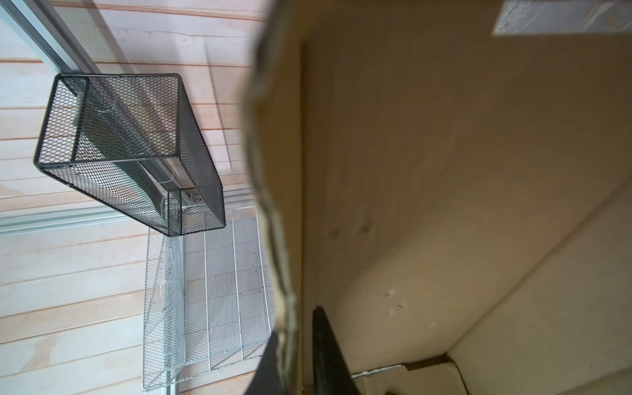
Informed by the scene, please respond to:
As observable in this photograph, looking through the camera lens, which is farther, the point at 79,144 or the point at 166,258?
the point at 166,258

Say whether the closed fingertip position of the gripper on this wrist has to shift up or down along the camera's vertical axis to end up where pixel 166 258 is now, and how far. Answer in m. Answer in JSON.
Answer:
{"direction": "down", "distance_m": 0.109}

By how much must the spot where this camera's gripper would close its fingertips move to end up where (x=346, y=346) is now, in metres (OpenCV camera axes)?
(0.036, 0.058, 0.073)

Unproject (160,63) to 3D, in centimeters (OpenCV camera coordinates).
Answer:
(-19.7, -17.1, 31.2)

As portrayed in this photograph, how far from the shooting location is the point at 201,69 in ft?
1.08

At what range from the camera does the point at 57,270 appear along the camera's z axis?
0.57 meters

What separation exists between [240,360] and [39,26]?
64.3cm

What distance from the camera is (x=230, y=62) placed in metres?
0.33

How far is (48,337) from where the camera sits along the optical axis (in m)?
0.53

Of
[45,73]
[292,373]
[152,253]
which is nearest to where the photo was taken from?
[292,373]

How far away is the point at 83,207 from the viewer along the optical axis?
60.1 cm

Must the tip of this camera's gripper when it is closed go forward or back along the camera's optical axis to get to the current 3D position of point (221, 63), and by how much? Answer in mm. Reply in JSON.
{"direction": "forward", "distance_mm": 230}

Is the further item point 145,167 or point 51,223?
point 51,223

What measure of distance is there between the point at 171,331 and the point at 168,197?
308 millimetres

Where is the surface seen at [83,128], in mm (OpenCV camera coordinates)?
(-235, -66, 239)

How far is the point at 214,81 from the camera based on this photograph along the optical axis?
0.35 m

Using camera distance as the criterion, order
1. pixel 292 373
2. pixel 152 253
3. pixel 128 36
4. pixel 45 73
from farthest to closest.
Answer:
pixel 152 253, pixel 45 73, pixel 128 36, pixel 292 373

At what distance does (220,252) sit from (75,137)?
1.487ft

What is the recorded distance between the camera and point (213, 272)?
613 millimetres

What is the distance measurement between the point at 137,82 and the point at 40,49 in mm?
82

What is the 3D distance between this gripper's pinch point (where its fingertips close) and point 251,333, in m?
0.58

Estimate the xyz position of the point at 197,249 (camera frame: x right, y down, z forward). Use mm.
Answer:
(-292, 147, 625)

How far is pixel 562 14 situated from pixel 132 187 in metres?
0.45

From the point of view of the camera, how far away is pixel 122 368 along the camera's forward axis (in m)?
0.54

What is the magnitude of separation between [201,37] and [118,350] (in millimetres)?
692

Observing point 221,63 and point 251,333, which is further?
point 251,333

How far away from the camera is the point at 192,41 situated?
0.960 feet
